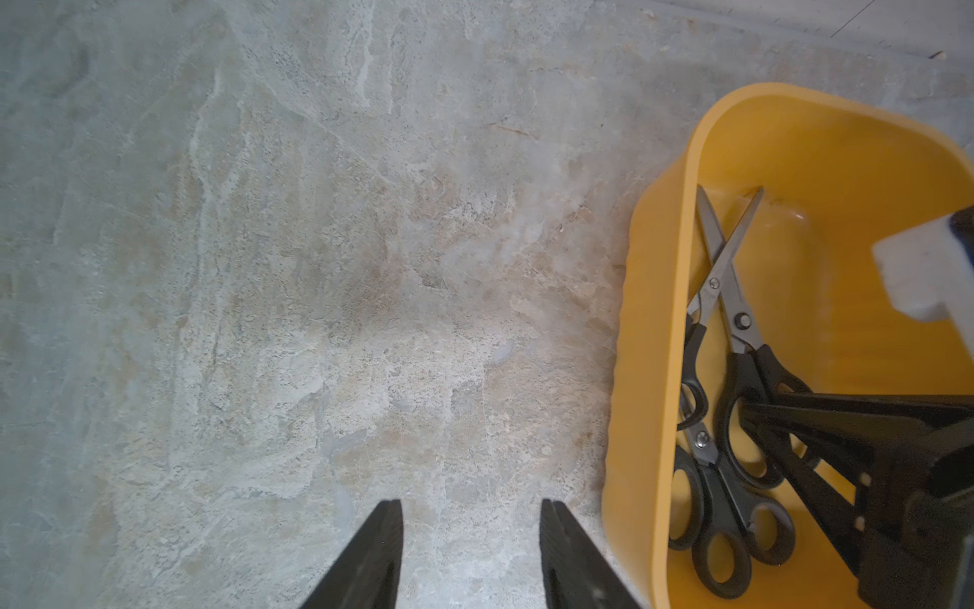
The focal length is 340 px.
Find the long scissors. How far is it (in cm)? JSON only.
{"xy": [725, 506], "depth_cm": 19.1}
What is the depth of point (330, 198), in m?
0.192
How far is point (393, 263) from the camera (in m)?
0.192
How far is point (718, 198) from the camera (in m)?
0.216
